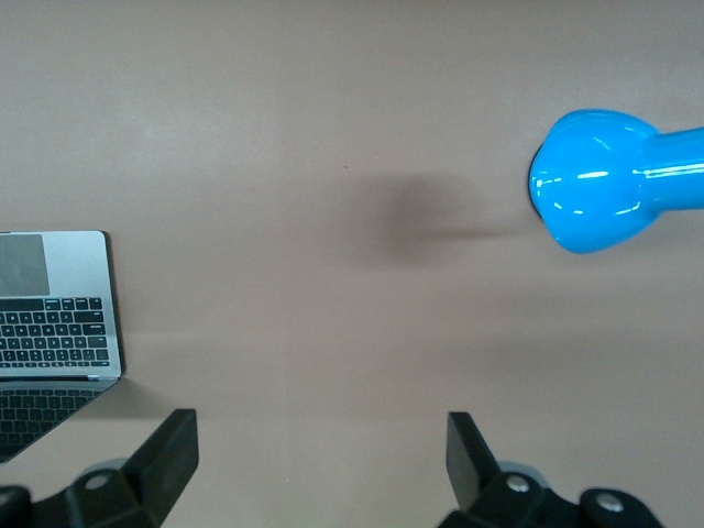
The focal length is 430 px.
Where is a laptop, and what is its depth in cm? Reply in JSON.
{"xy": [62, 358], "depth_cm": 60.0}
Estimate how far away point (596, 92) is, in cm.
54.1
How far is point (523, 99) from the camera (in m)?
0.544
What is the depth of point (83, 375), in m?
0.605
